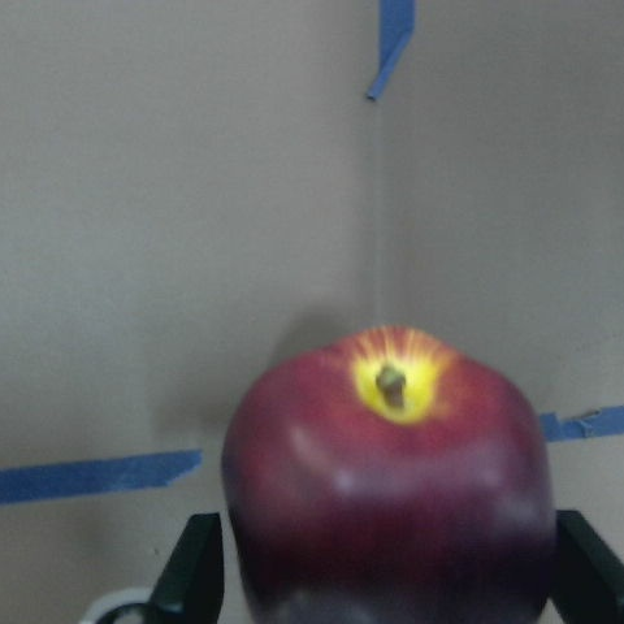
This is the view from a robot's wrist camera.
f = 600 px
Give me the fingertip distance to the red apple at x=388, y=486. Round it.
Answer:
4 centimetres
